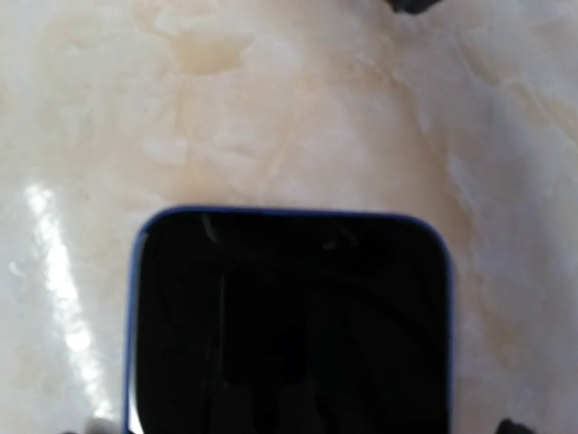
the surface at (x=458, y=98) observed depth	12.1 cm
the surface at (x=278, y=43) depth	12.0 cm
the surface at (x=98, y=191) depth value	10.8 cm
the surface at (x=191, y=128) distance to camera	11.3 cm
depth reading for the surface at (x=530, y=42)	12.7 cm
